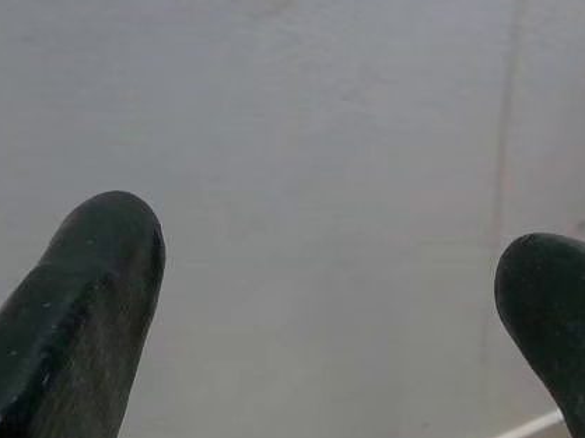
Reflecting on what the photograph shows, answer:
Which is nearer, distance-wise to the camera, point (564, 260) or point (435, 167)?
point (564, 260)

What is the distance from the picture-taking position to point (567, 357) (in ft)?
0.28

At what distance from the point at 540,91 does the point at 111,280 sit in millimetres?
583

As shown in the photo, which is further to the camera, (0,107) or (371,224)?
(371,224)

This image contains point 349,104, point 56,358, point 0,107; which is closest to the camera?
point 56,358

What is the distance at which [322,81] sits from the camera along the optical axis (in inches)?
18.77

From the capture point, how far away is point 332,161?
20.46 inches

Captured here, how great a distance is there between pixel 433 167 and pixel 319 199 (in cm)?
12.3

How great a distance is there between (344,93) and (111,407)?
43.8 cm

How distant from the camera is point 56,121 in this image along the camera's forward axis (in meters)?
0.41

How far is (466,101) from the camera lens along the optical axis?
54.3cm

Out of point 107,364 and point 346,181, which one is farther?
point 346,181

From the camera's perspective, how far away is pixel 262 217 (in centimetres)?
52.1

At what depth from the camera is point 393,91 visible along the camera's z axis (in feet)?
1.66

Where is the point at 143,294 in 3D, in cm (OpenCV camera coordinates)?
(-2.4, 1.2, 9.1)

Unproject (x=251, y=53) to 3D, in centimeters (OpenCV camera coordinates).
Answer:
(-3.2, -12.8, 44.3)

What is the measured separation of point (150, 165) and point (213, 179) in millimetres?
54

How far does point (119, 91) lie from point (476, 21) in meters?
0.31

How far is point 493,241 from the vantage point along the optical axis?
0.66 m

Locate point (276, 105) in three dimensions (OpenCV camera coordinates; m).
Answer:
(-0.014, -0.093, 0.473)

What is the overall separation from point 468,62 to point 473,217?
0.590 feet

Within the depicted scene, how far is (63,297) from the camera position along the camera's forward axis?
0.07 meters

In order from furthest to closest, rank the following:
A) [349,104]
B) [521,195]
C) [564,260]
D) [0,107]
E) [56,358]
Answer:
1. [521,195]
2. [349,104]
3. [0,107]
4. [564,260]
5. [56,358]
